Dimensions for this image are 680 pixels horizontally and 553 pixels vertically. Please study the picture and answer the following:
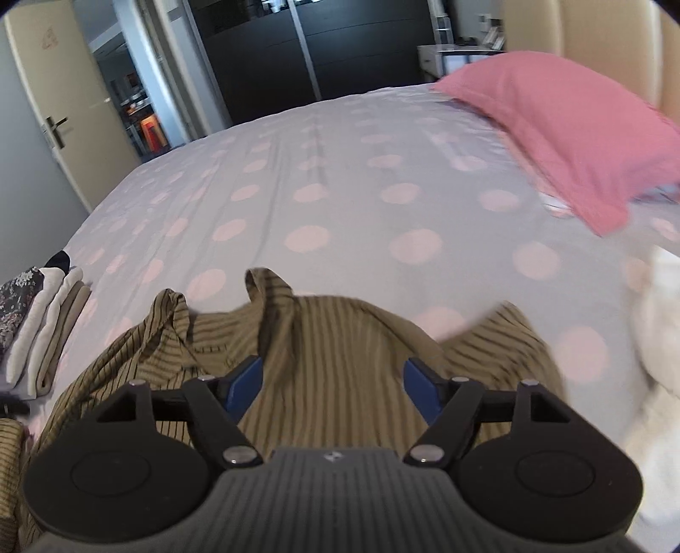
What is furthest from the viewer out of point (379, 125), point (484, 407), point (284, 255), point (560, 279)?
point (379, 125)

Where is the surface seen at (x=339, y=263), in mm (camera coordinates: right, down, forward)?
(-5, -34, 393)

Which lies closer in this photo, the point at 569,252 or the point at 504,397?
the point at 504,397

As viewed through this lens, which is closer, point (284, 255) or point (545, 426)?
point (545, 426)

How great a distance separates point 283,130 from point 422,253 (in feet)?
2.48

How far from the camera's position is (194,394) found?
0.08m

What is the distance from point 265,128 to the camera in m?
0.98

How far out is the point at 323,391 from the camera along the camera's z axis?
0.26 metres

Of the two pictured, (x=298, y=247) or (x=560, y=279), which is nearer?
(x=560, y=279)

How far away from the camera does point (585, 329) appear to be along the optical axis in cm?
24.4

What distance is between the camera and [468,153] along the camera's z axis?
0.53 meters

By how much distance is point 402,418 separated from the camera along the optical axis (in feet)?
0.77

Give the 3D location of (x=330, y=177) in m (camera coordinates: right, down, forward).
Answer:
(-0.025, -0.212, 0.567)

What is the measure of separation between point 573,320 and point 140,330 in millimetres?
500

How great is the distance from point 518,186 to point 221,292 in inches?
18.43

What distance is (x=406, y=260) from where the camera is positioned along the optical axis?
36.9 centimetres

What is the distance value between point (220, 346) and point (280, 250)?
17.4 cm

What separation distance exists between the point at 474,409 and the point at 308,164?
0.65 m

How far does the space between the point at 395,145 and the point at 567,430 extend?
65.5cm

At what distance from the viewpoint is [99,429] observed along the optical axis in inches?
2.11

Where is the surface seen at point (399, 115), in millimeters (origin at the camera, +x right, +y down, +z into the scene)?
(152, -477, 760)

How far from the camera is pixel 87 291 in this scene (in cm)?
51.8

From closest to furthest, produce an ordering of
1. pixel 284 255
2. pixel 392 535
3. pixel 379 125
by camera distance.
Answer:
pixel 392 535, pixel 284 255, pixel 379 125
